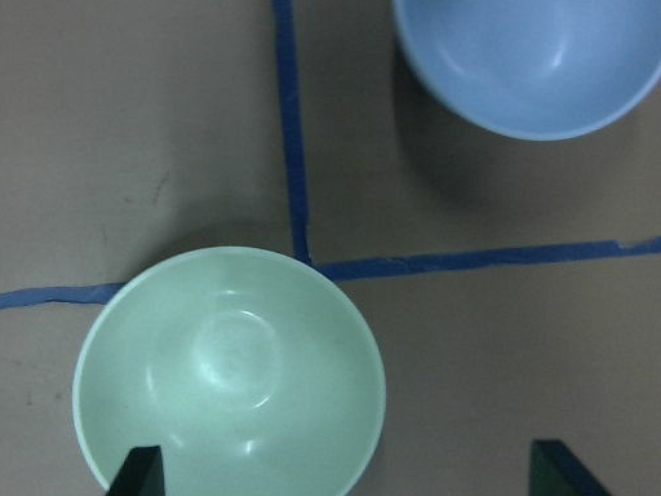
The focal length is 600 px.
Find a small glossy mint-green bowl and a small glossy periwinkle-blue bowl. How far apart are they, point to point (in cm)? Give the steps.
Small glossy mint-green bowl: at (229, 394), depth ~ 31.9 cm
Small glossy periwinkle-blue bowl: at (538, 25), depth ~ 30.8 cm
Difference in the image plane ~ 25.1 cm
Depth difference = 31.9 - 30.8 = 1.1 cm
Straight-line distance = sqrt(difference in the image plane**2 + depth difference**2) = sqrt(25.1**2 + 1.1**2) = 25.1 cm
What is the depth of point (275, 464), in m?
0.30
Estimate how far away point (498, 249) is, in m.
0.33
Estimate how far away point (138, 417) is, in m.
0.29
